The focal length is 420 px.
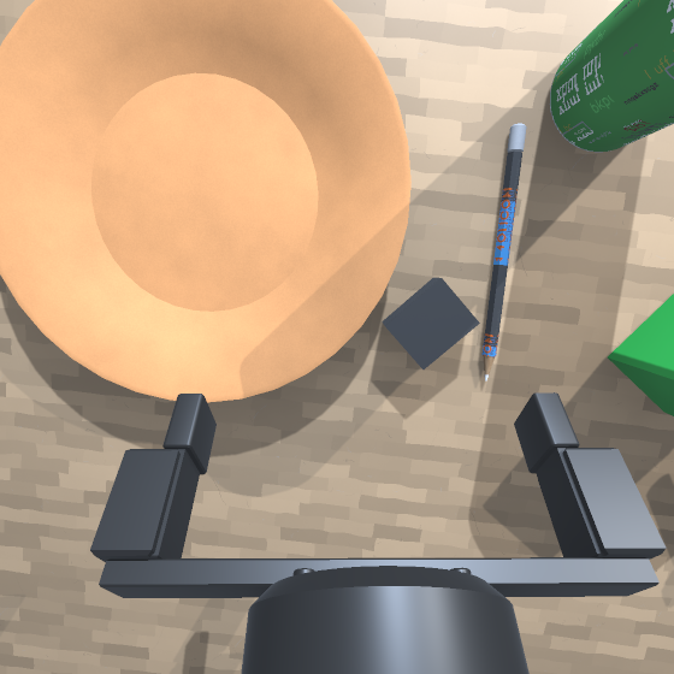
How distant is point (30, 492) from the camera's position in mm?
251

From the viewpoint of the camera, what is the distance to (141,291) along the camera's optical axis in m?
0.23

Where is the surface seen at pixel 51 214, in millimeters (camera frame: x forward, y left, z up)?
(213, 147, 63)

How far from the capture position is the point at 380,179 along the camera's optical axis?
19.9 cm

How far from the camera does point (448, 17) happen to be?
20.4cm

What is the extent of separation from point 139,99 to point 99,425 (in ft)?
0.59

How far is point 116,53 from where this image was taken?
0.661 ft

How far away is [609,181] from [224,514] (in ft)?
0.93

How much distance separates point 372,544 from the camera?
9.86 inches

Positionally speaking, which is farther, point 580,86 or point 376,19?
point 376,19

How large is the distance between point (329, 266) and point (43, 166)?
15.2 cm

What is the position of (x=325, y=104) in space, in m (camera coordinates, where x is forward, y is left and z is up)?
(0.202, 0.006, 0.113)

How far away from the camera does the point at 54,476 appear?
0.818ft

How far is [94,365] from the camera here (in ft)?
0.70

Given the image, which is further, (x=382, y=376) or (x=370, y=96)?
(x=382, y=376)

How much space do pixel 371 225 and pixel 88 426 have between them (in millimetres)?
199

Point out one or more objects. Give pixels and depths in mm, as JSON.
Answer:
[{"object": "pencil", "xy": [503, 244], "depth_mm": 214}, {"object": "block", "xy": [430, 321], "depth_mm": 208}, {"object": "plate", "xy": [197, 187], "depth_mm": 216}]
